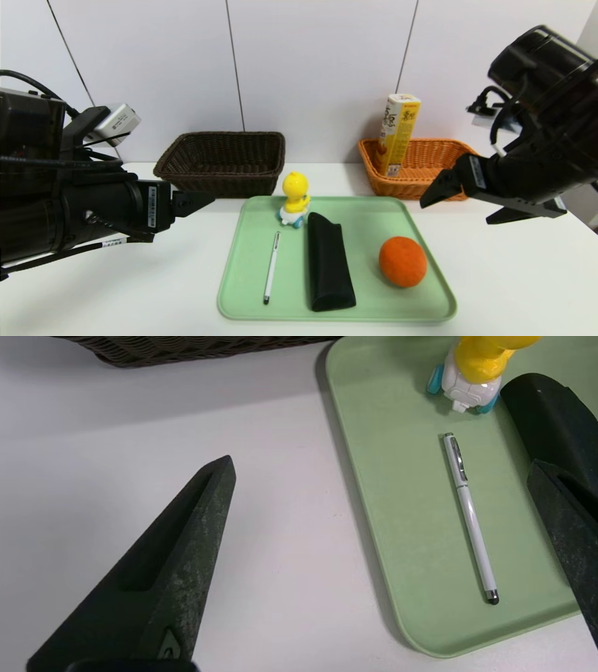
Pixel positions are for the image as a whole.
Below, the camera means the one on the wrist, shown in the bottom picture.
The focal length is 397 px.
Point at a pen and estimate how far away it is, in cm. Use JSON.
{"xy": [469, 517], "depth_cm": 30.9}
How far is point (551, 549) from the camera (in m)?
0.316
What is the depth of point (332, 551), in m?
0.292
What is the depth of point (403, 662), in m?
0.275
